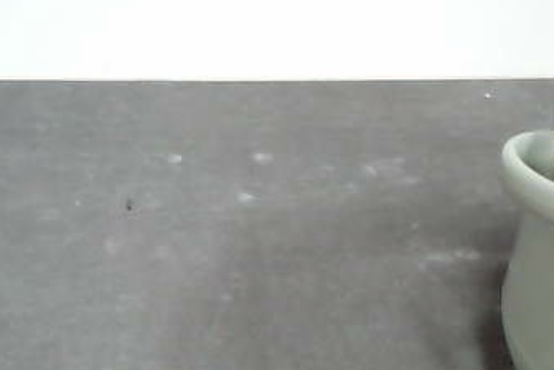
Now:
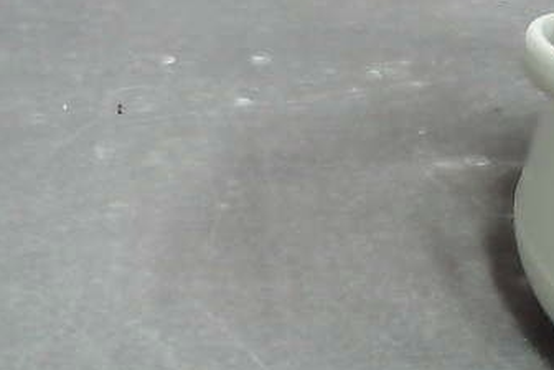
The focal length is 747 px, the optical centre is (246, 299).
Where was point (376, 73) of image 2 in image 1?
[372, 170]
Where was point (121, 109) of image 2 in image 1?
[130, 205]
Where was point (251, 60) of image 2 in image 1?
[254, 158]
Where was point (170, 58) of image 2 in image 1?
[177, 157]
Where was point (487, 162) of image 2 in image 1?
[477, 255]
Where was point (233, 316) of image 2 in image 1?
out of view
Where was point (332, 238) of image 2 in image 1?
[330, 329]
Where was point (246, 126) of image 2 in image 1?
[248, 221]
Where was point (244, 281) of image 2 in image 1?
out of view
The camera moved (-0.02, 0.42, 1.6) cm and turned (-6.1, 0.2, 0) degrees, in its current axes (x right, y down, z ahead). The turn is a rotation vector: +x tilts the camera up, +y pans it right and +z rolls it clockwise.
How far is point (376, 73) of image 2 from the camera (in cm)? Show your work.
Match in image 1: (372, 170)
Lens distortion: small
Without the rotation = (372, 170) rotated by (6.1, -0.2, 0) degrees = (372, 86)
Disparity in y = 86 - 73 = 13 px
Pixels from centre = 86 - 299 = -213 px
Depth = (focal length * move down - pixels from centre * move ahead) / disparity = (747 * 0.42 - (-213) * 1.6) / 13 = (313.74 - (-340.8)) / 13 = 654.54 / 13 = 50.3 cm
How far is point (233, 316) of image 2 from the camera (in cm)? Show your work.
Match in image 1: out of view, so can't triangulate
Depth: about 30.4 cm
